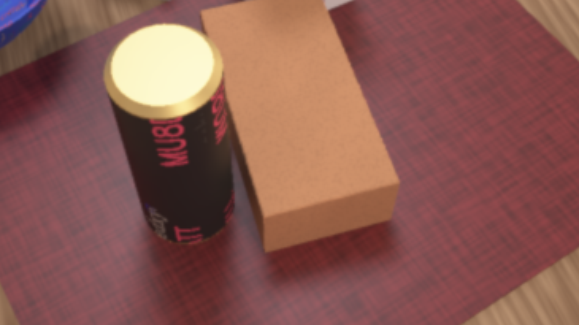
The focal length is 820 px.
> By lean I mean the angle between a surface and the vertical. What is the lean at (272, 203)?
about 89 deg
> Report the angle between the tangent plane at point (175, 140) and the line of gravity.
about 0 deg
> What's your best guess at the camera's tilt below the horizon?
about 59 deg
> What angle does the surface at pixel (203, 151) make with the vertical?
about 0 deg
